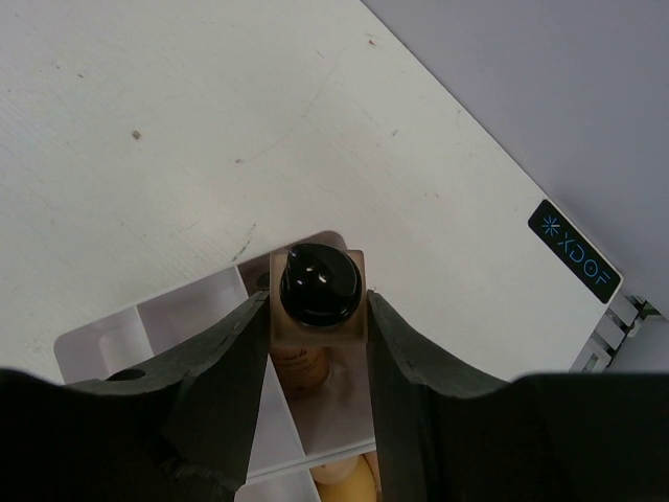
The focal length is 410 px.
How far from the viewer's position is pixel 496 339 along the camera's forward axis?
0.345 meters

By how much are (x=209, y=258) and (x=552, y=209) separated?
0.306m

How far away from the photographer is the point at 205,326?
0.284 metres

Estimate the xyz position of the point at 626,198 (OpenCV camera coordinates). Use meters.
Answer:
(0.235, -0.047, 0.326)

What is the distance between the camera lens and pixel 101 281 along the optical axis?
0.275 meters

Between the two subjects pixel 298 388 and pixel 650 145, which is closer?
pixel 298 388

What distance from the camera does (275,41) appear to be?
0.328 meters

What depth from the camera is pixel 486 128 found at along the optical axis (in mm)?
369

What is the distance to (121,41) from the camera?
0.977ft

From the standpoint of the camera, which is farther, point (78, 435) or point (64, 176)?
point (64, 176)

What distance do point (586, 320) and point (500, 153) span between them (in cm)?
17.2

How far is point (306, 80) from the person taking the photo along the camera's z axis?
33.1cm

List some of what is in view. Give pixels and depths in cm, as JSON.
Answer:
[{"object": "white tray", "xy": [111, 337], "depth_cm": 27.0}, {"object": "tan foundation bottle", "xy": [318, 284], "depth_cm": 12.7}, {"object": "beige sponge", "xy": [350, 485], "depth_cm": 25.5}]

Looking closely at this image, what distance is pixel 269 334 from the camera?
13.7 cm

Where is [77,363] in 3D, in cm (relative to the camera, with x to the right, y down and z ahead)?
(-13.8, 5.7, 21.8)

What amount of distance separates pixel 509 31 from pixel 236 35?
205 mm

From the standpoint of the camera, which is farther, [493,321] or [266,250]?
[493,321]

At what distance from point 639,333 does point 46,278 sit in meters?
0.518
